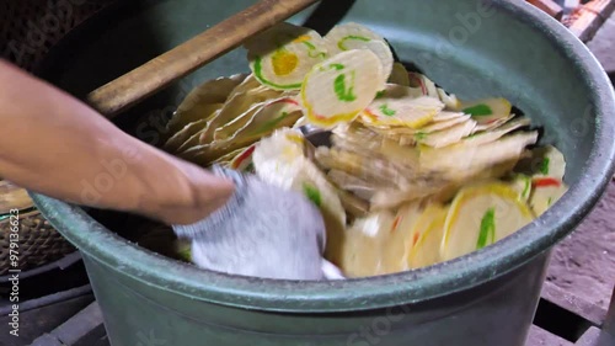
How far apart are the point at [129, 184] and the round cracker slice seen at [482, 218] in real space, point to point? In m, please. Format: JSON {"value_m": 0.361}
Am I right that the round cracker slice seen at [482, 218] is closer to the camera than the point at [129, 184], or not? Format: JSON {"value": false}
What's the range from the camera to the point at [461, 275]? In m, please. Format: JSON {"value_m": 0.921}
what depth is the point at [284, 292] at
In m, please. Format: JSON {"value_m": 0.910}
